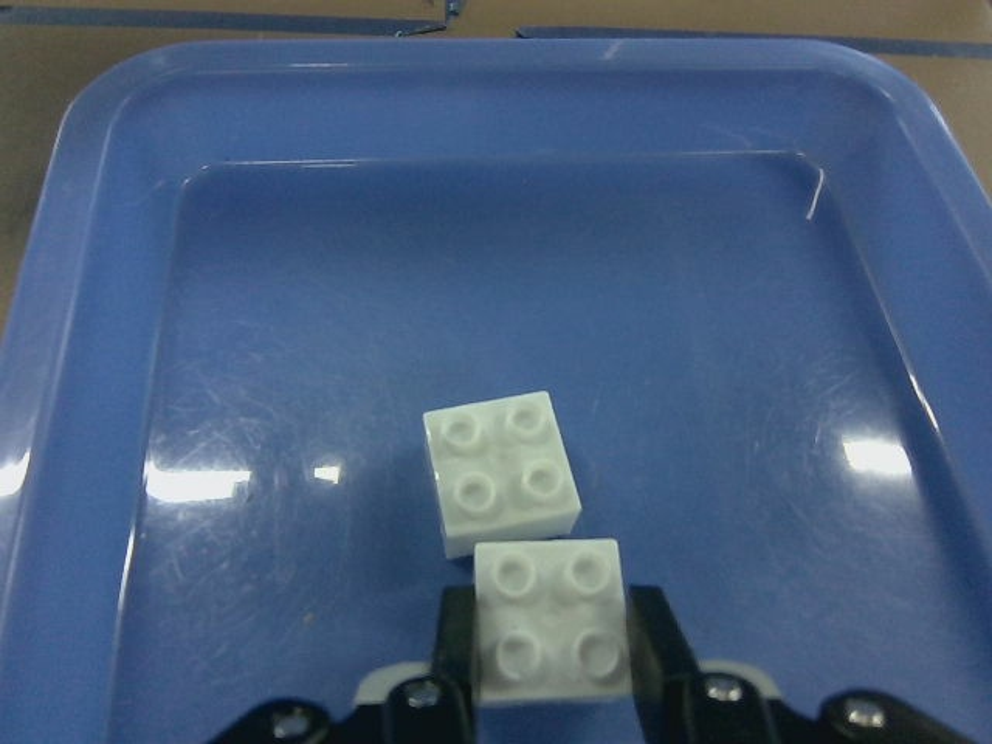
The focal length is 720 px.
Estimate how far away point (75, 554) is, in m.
0.17
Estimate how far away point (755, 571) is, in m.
0.18
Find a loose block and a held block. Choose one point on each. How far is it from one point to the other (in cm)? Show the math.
Loose block: pixel (501, 470), depth ≈ 17.2 cm
Held block: pixel (551, 619), depth ≈ 15.2 cm
Offset across the image ≈ 3.1 cm
Depth offset = 17.2 - 15.2 = 2.0 cm
Distance = √(offset across the image² + depth offset²) = √(3.1² + 2.0²) = 3.7 cm
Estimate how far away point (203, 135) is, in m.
0.23
